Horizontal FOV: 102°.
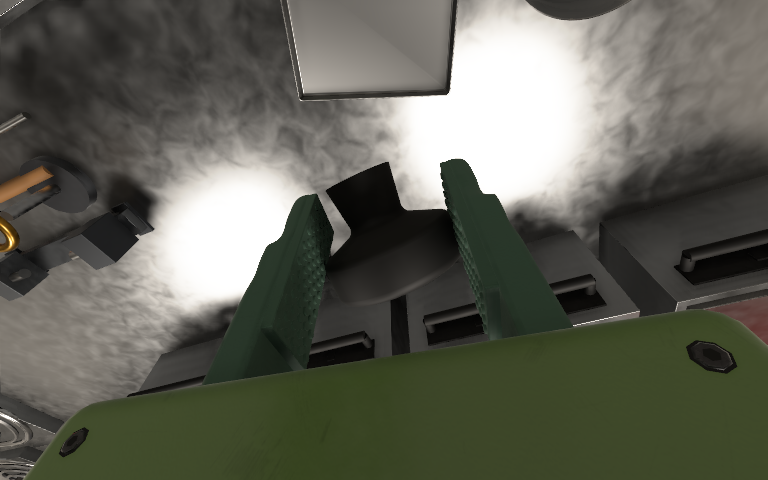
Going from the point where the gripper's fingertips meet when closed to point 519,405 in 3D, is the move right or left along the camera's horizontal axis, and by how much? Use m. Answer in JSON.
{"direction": "right", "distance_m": 0.017}

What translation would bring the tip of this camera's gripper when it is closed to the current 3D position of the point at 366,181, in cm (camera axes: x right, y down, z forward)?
(-0.6, 0.2, -3.0)

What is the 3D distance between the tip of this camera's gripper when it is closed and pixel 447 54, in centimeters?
62.3

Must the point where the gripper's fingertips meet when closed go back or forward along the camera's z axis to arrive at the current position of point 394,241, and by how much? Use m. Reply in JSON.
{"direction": "back", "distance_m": 0.040}

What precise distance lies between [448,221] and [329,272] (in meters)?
0.05

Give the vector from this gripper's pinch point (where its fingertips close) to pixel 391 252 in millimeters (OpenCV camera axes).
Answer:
(3, 27, -41)

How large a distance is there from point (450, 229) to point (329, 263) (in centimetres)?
4.8

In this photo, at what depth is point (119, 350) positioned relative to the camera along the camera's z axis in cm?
127.0

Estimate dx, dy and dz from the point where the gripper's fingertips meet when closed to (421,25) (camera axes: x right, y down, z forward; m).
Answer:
(0.073, -0.394, 0.465)

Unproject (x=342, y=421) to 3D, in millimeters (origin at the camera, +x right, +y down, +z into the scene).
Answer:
(-6, 25, 43)

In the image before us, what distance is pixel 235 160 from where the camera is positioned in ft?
2.56

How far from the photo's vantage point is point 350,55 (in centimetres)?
64.0

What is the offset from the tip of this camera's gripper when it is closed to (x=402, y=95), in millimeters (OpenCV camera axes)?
(40, -283, 519)

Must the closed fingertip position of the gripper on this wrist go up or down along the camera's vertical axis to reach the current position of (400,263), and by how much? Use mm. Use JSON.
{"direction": "down", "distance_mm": 31}

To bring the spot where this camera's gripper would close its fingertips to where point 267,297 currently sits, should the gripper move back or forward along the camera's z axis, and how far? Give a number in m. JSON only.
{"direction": "back", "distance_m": 0.057}

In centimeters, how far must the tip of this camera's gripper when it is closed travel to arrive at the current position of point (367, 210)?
3.1

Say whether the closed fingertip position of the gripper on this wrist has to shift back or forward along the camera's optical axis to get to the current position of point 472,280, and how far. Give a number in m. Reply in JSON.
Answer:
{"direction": "back", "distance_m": 0.054}

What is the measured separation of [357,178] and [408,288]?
43 mm

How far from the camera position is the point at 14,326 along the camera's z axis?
46.25 inches

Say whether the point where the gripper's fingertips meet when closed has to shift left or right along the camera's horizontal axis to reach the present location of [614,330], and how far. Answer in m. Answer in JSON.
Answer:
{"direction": "right", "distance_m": 0.033}
